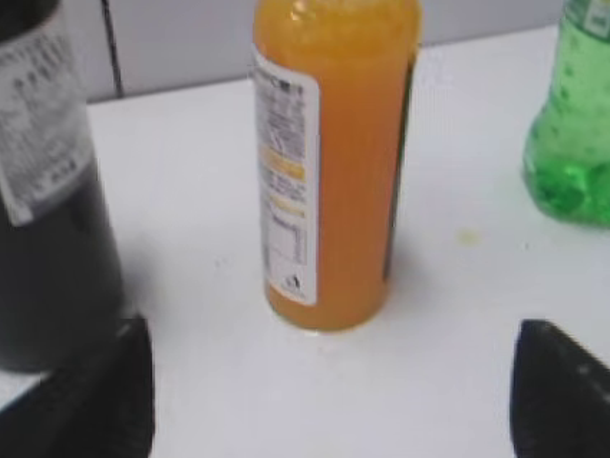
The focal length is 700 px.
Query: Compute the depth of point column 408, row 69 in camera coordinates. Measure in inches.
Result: 8.2 inches
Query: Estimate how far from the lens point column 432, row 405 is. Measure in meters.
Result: 0.251 meters
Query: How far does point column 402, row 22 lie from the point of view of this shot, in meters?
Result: 0.197 meters
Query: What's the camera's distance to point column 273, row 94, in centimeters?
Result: 21.2 centimeters
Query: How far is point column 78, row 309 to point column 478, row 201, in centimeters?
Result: 18.6 centimeters
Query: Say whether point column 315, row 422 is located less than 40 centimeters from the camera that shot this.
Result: yes
